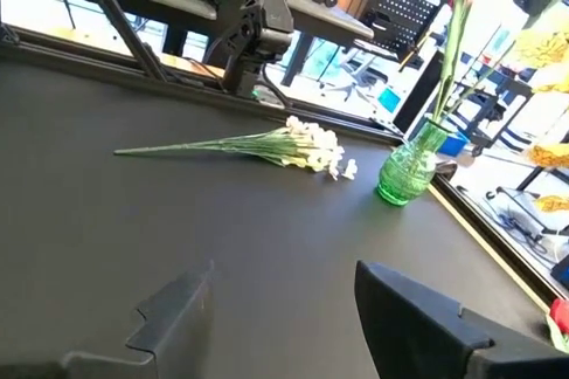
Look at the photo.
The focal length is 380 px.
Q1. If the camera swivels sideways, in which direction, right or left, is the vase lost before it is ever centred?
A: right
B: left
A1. B: left

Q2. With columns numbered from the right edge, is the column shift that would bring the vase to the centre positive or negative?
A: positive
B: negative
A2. A: positive

